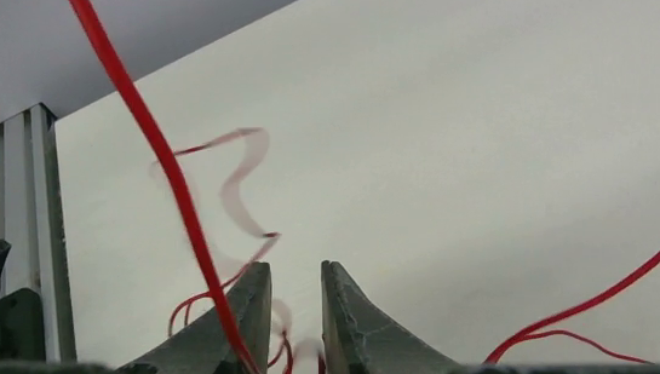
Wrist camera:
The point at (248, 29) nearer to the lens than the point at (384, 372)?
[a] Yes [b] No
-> [b] No
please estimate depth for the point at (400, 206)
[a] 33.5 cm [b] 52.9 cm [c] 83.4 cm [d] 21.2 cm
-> [a] 33.5 cm
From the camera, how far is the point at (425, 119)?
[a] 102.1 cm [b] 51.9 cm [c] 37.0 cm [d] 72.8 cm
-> [c] 37.0 cm
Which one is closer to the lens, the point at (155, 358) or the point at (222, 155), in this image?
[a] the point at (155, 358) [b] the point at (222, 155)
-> [a] the point at (155, 358)
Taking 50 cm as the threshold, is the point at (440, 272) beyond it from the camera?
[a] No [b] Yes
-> [a] No
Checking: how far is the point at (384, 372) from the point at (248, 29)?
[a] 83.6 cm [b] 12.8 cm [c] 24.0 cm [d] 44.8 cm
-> [d] 44.8 cm
